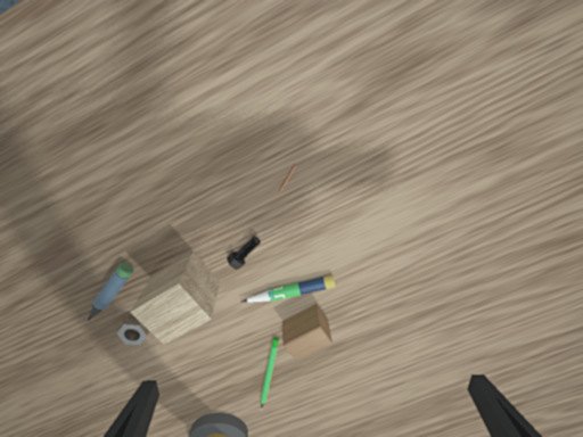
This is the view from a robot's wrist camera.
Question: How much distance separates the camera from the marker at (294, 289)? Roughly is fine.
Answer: Approx. 437 mm

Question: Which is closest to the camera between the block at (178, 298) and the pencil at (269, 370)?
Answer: The block

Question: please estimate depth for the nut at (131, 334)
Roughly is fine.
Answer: Approx. 467 mm

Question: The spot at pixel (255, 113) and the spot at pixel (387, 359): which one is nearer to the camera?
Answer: The spot at pixel (255, 113)

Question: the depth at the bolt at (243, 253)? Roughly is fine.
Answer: Approx. 414 mm

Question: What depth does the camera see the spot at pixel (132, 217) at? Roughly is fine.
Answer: Approx. 406 mm

